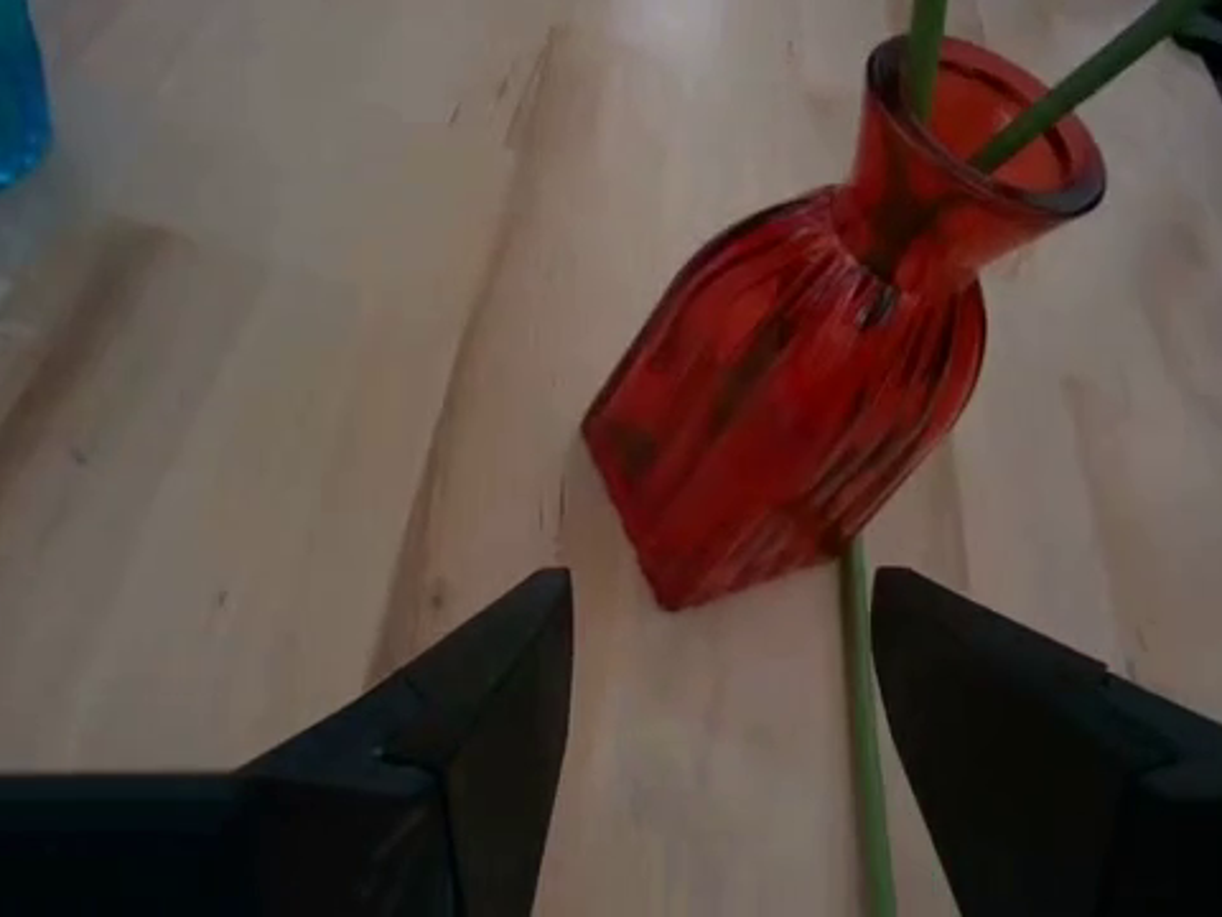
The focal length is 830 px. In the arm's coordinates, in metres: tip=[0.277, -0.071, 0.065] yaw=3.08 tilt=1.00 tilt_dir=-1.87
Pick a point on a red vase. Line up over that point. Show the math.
Red vase: pixel (785, 393)
Where the gripper would land: (592, 748)
Gap right in the picture ≈ 0.013 m
Gap up in the picture ≈ 0.042 m
Picture right, in the arm's axes = (cos(yaw), sin(yaw)) = (cos(3.08), sin(3.08)) = (-0.998, 0.062)
Picture up, in the arm's axes = (-sin(yaw), cos(yaw)) = (-0.062, -0.998)
Move = gap right · picture right + gap up · picture up = 0.013 · (-0.998, 0.062) + 0.042 · (-0.062, -0.998) = (-0.016, -0.041) m
New position = tip + move = (0.277, -0.071) + (-0.016, -0.041) = (0.261, -0.112) m
Length of the move = √((-0.016)² + (-0.041)²) = 0.044 m
Lined up before moving (within 0.02 m)? 0.044 ≥ 0.02, so no
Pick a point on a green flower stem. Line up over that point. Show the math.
Green flower stem: pixel (854, 561)
Where the gripper would land: (592, 748)
Gap right in the picture ≈ 0.062 m
Gap up in the picture ≈ 0.049 m
Picture right, in the arm's axes = (cos(yaw), sin(yaw)) = (cos(3.08), sin(3.08)) = (-0.998, 0.062)
Picture up, in the arm's axes = (-sin(yaw), cos(yaw)) = (-0.062, -0.998)
Move = gap right · picture right + gap up · picture up = 0.062 · (-0.998, 0.062) + 0.049 · (-0.062, -0.998) = (-0.065, -0.045) m
New position = tip + move = (0.277, -0.071) + (-0.065, -0.045) = (0.212, -0.116) m
Length of the move = √((-0.065)² + (-0.045)²) = 0.079 m
Lined up before moving (within 0.02 m)? 0.079 ≥ 0.02, so no
